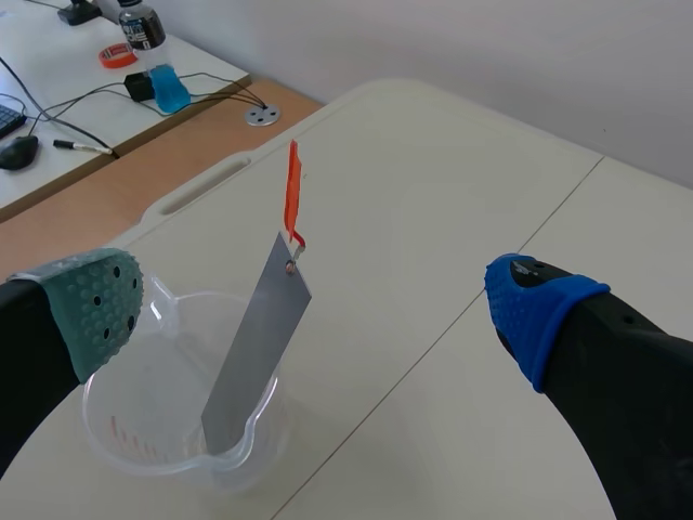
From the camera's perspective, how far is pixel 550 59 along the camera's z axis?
51.9cm

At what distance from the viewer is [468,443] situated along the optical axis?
0.259 metres

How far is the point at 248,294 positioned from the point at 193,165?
543mm

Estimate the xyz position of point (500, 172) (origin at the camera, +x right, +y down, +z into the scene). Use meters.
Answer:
(0.141, -0.081, 0.402)

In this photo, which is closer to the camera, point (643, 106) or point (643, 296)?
point (643, 296)

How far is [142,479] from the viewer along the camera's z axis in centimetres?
25.9

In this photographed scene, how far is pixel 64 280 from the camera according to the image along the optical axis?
0.278ft

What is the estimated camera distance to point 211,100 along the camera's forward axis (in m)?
0.927

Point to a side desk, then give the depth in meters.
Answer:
(99, 98), 0.952 meters

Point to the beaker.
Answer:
(131, 434)

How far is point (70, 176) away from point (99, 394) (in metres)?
0.753

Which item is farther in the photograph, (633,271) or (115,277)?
(633,271)

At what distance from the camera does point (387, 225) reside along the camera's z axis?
14.64 inches

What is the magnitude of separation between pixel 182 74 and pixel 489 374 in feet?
3.303

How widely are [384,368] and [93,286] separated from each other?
8.91 inches

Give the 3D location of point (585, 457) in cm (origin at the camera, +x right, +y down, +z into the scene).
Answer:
(13.8, 11.9, 24.9)

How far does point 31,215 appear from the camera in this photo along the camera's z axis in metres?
0.741

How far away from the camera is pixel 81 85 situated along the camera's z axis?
3.268ft

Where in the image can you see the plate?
(255, 347)

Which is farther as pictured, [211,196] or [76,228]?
[76,228]
